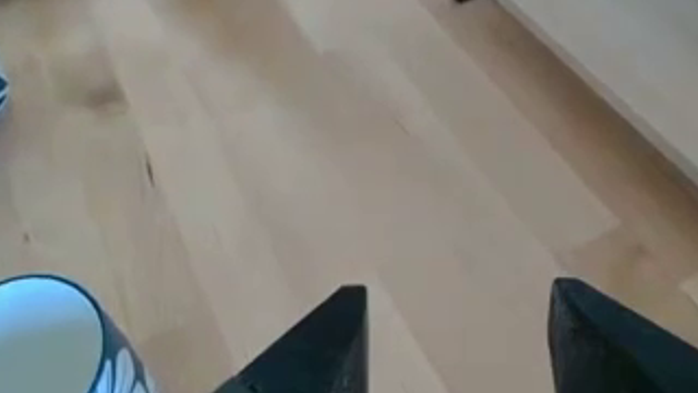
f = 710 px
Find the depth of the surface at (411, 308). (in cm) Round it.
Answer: 40cm
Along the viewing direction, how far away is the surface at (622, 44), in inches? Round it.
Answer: 17in
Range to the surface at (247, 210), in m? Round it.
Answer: 0.46m
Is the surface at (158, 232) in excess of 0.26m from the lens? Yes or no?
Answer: Yes
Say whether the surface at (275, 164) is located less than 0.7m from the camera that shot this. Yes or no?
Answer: Yes
